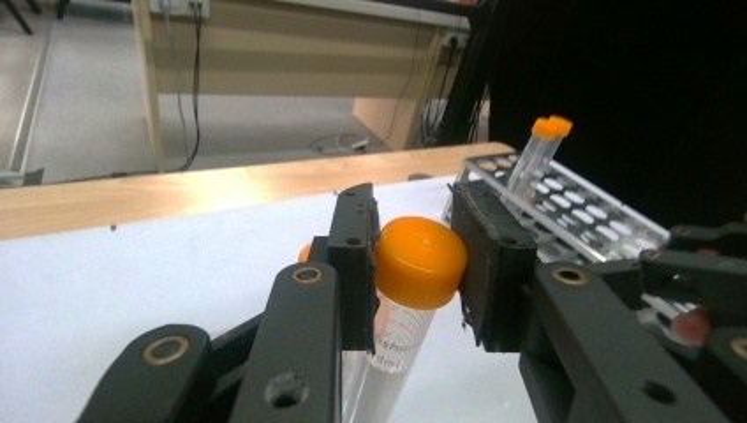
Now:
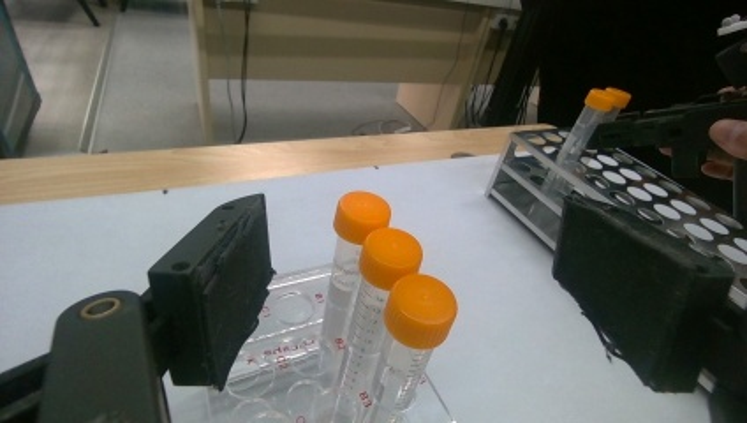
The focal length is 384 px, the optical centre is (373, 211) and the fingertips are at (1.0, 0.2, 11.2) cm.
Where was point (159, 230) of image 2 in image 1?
[107, 271]
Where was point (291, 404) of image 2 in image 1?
out of view
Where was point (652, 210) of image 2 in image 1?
[595, 232]
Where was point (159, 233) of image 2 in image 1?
[108, 275]
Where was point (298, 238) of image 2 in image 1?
[258, 274]
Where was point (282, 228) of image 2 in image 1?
[242, 263]
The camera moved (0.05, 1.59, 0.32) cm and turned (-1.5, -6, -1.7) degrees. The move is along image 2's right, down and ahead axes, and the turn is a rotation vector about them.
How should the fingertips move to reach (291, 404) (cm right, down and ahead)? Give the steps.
Same point in image 1: out of view, so can't triangulate
Depth by eye ~ 19.2 cm
Right of the camera = (x - centre x) * depth / focal length = (291 - 373) * 19.2 / 384 = -4.1 cm
Down from the camera = (y - centre y) * depth / focal length = (404 - 211) * 19.2 / 384 = 9.7 cm
Offset = (right, down, depth) - fingertips = (-4.1, 9.7, 19.2) - (1.0, 0.2, 11.2) = (-5.1, 9.5, 8.0) cm
Between the fingers? no
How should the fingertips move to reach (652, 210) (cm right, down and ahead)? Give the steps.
Same point in image 1: (595, 232)
Lens distortion: small
With the camera's turn undone = (595, 232) rotated by (1.5, 6, 1.7) degrees = (651, 231)
Parallax in y = 231 - 210 = 21 px
Pixels from centre = 231 - 211 = 20 px
Depth = (focal length * move down - pixels from centre * move ahead) / parallax = (384 * 1.59 - 20 * 0.32) / 21 = (610.56 - 6.4) / 21 = 604.16 / 21 = 28.8 cm
Right of the camera ~ 21.2 cm
Down from the camera ~ -0.1 cm
Offset = (right, down, depth) - fingertips = (21.2, -0.1, 28.8) - (1.0, 0.2, 11.2) = (20.2, -0.3, 17.6) cm
Between the fingers? no
